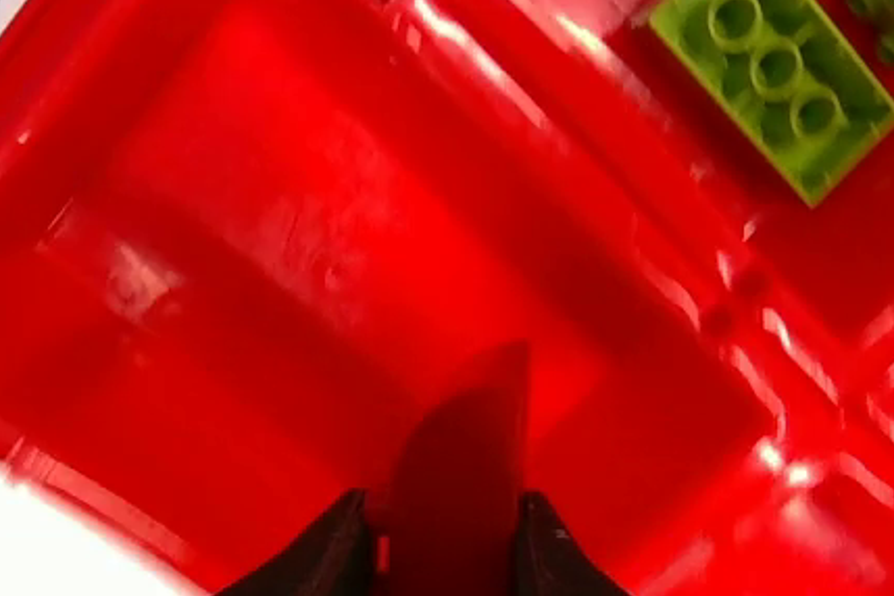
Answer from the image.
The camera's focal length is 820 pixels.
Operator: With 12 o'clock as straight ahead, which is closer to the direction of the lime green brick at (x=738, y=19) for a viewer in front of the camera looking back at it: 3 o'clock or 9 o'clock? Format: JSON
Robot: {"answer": "9 o'clock"}
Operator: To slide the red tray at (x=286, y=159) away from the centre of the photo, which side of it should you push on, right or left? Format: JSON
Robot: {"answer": "right"}
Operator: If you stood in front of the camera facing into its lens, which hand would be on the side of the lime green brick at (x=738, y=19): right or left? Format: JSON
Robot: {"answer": "left"}
